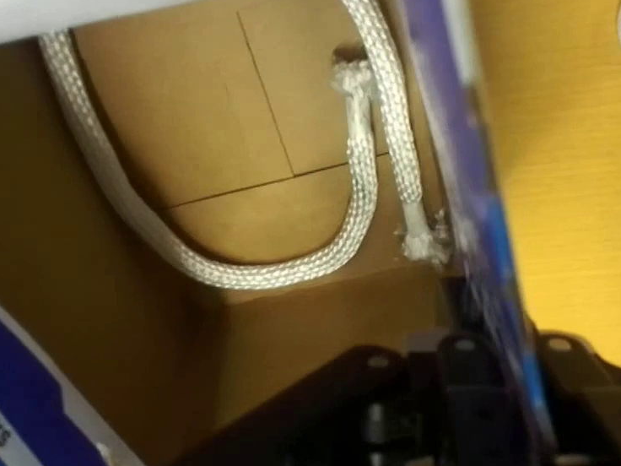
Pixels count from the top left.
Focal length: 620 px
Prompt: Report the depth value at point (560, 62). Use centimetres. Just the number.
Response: 28.2

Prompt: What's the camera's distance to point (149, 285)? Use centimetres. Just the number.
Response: 33.4

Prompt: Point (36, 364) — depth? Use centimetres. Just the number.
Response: 20.5

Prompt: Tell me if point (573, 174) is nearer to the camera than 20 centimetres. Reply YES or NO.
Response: NO

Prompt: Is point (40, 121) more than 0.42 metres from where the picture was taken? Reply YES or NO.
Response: NO

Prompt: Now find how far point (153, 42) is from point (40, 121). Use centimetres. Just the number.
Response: 6.2

